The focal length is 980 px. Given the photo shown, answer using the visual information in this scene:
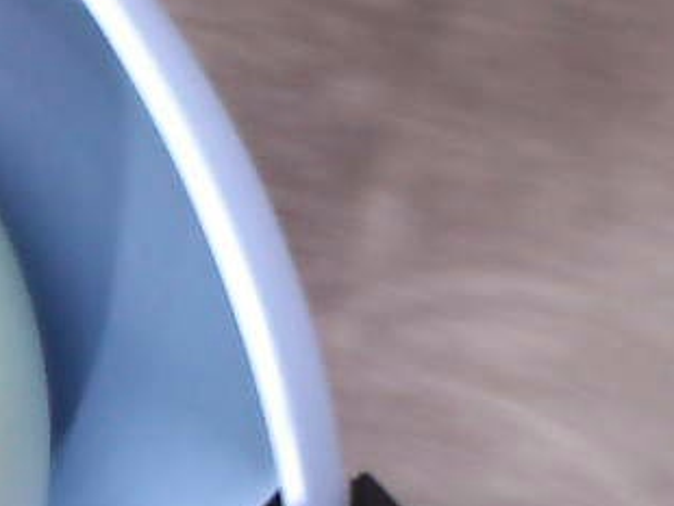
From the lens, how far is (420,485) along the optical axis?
0.601ft

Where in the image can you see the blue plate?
(203,257)

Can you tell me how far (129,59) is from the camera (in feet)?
0.31

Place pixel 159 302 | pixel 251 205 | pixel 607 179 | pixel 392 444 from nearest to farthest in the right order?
1. pixel 251 205
2. pixel 159 302
3. pixel 607 179
4. pixel 392 444

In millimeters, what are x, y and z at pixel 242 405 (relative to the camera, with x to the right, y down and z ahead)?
(-12, 20, 125)

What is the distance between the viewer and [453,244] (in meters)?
0.18

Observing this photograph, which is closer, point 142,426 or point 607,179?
point 142,426

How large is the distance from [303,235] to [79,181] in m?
0.06

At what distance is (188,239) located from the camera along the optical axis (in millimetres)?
126

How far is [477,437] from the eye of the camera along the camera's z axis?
17.7cm

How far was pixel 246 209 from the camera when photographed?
0.309 ft

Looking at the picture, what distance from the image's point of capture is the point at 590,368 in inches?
6.55

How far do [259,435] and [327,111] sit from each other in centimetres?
8.0

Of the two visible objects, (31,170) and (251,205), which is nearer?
(251,205)

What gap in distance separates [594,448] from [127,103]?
97 mm

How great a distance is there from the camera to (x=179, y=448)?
0.432ft

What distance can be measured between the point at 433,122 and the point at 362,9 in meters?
0.03

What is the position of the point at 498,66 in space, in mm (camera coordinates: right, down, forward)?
(28, -32, 171)
